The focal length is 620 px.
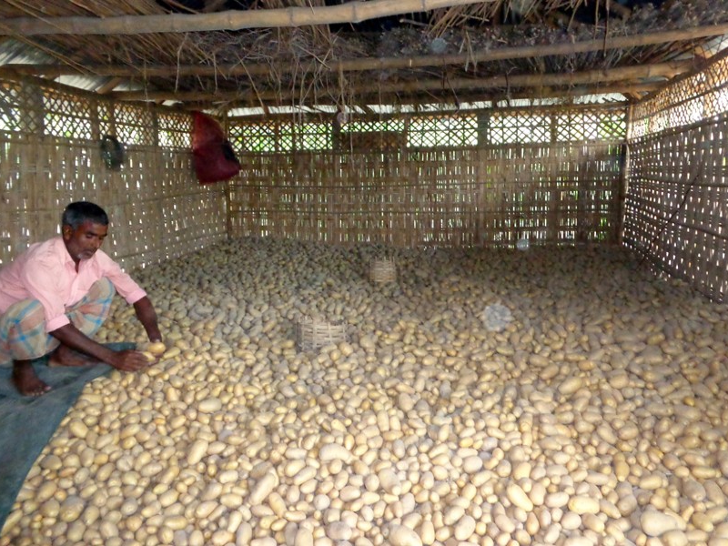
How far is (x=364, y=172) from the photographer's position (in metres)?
6.12

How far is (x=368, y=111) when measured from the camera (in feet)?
18.0

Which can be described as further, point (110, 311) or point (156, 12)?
point (110, 311)

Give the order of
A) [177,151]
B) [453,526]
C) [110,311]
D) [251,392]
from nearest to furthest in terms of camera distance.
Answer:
[453,526] < [251,392] < [110,311] < [177,151]

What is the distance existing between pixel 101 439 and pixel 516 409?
61.1 inches

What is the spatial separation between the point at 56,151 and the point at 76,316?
178 centimetres

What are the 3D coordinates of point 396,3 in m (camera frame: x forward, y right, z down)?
(2.24, 0.12, -0.98)

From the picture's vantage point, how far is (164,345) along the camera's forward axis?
2905mm

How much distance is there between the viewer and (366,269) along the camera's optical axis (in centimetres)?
488

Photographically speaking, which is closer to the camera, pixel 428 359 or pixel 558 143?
pixel 428 359

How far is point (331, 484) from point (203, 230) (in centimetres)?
447

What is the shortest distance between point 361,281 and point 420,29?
1.76 metres

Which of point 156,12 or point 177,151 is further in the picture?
point 177,151

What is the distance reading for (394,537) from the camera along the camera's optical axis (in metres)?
1.81

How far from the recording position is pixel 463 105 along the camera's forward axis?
18.8 feet

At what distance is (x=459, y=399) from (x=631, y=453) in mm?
660

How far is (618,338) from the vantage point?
295 centimetres

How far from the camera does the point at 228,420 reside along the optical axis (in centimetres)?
241

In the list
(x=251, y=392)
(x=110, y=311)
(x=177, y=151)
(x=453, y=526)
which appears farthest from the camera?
(x=177, y=151)

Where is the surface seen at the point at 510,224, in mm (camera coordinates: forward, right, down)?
(5931, 1413, -468)

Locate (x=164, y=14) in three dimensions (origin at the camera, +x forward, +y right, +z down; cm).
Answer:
(262, -84, -109)

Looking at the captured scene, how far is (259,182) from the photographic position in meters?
6.41

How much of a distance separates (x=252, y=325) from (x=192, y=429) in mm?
1115
